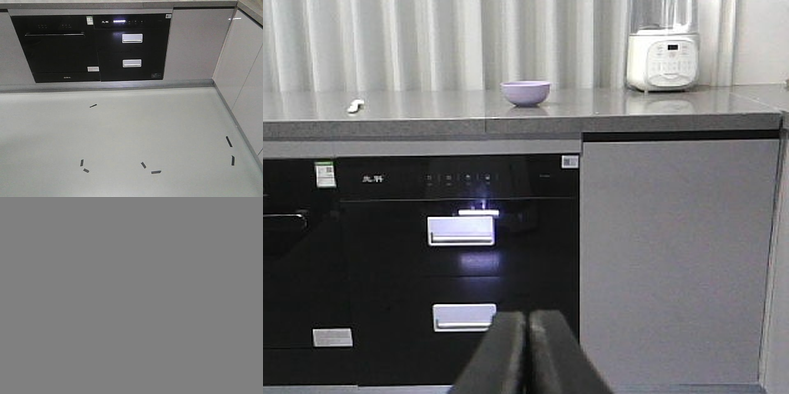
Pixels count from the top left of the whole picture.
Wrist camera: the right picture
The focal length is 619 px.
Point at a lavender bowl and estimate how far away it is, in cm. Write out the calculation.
Pixel: (526, 93)
Endpoints: (503, 94), (548, 94)
Span in pixels = 548 - 503 = 45 px
True span ≈ 11.7 cm
Depth = focal length * true span / span in pixels = 619 * 11.7 / 45 = 160.9 cm
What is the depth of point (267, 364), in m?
1.620
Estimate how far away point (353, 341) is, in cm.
160.0
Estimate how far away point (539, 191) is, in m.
1.476
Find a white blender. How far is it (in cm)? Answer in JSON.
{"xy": [666, 27], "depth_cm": 182.6}
